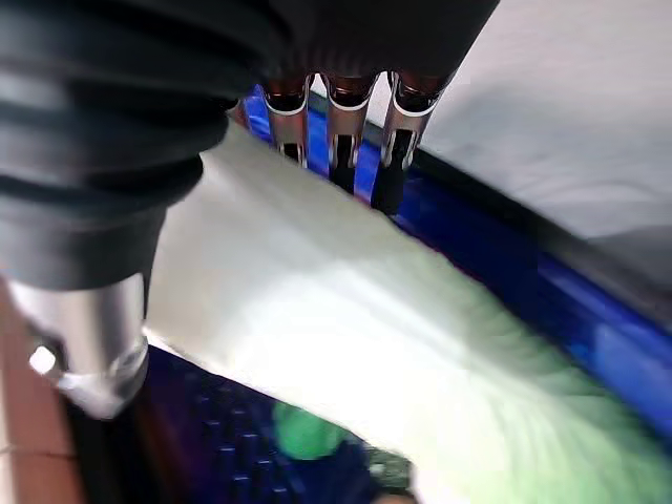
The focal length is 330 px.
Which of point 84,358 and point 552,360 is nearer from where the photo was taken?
point 84,358

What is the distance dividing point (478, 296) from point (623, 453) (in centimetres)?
7.2

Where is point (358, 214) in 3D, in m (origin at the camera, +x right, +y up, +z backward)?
(0.014, 0.019, -0.119)

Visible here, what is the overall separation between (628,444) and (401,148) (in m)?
0.134

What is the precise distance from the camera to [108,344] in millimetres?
69

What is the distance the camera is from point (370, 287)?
0.109 metres

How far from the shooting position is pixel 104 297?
0.204ft

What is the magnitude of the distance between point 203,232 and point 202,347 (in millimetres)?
35

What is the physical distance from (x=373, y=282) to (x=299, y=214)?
0.110ft

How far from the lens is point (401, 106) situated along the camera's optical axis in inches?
4.62

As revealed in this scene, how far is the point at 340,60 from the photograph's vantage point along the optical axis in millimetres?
72

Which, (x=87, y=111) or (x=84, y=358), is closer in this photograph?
(x=87, y=111)

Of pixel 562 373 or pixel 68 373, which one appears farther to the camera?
pixel 562 373

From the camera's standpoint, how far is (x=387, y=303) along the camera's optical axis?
0.356 feet

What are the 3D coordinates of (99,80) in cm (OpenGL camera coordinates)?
(-2.7, 2.3, -4.1)

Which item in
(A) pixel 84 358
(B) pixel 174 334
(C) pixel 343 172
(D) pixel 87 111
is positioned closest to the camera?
(D) pixel 87 111

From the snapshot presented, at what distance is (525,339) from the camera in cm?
12.1

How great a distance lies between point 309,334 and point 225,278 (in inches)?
1.26

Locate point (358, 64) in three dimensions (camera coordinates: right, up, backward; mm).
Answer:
(9, 46, -76)

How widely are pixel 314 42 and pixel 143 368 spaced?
8.1 cm

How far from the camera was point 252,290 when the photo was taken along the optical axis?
10.6 cm

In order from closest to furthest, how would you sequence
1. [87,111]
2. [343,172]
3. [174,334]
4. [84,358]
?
[87,111] → [84,358] → [174,334] → [343,172]

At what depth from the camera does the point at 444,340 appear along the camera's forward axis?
4.32 inches
